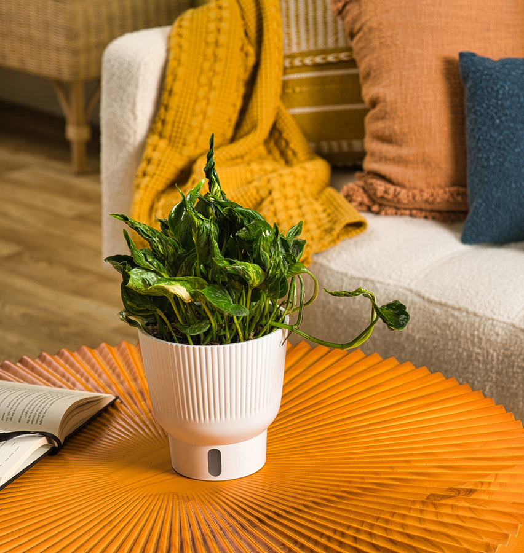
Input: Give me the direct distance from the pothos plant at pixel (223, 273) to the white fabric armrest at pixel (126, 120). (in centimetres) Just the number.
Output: 93.3
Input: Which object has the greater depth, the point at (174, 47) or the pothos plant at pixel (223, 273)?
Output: point at (174, 47)
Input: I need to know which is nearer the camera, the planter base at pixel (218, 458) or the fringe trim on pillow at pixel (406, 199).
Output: planter base
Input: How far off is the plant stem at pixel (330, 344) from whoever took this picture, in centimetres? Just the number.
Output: 107.5
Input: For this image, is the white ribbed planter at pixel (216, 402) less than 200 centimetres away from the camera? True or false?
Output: True
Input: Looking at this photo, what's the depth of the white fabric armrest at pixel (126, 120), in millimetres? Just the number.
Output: 1887
